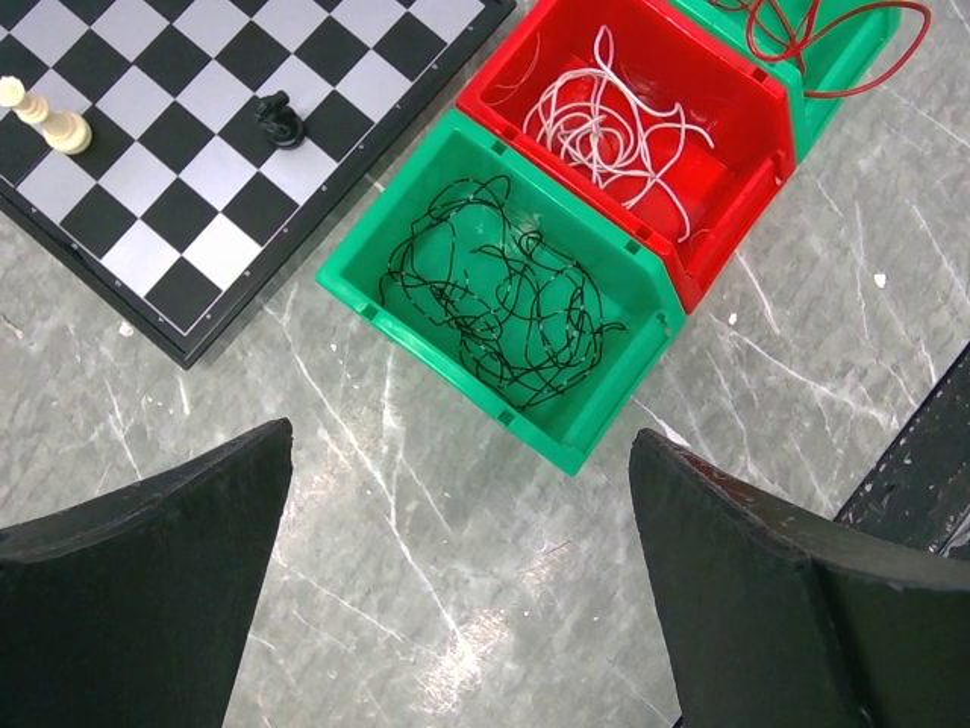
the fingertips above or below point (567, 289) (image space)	below
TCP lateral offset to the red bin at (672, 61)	right by 114 millimeters
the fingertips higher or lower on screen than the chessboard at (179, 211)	lower
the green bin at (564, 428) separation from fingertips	204 millimeters
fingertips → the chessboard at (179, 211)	306 millimeters
